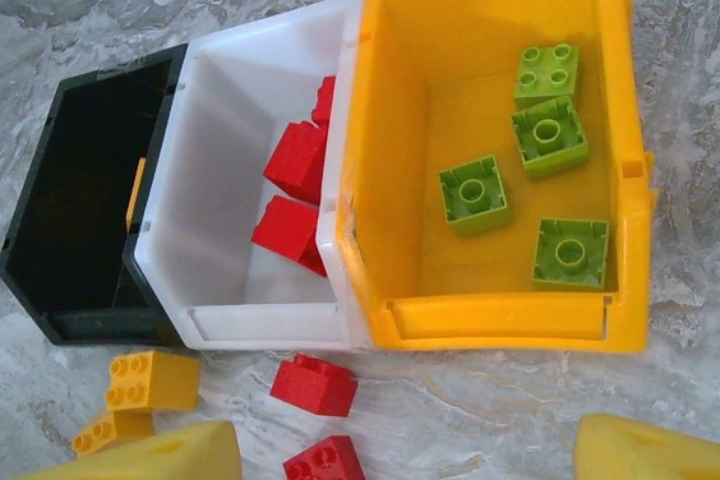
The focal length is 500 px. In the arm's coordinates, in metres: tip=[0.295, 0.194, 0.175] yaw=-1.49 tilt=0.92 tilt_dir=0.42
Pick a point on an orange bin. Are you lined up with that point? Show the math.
Orange bin: pixel (502, 317)
Where the gripper would land if lowered straight down: (547, 453)
Offset right in the image ≈ -0.005 m
Offset up in the image ≈ 0.055 m
Image right, in the arm's axes = (cos(yaw), sin(yaw)) = (cos(-1.49), sin(-1.49)) = (0.081, -0.997)
Image up, in the arm's axes = (-sin(yaw), cos(yaw)) = (0.997, 0.081)
Move = offset right × image right + offset up × image up = -0.005 × (0.081, -0.997) + 0.055 × (0.997, 0.081) = (0.054, 0.009) m
Target = tip + move = (0.295, 0.194) + (0.054, 0.009) = (0.349, 0.203) m
Distance to move = √(0.054² + 0.009²) = 0.055 m
Lined up (within 0.02 m)? 0.055 ≥ 0.02, so no
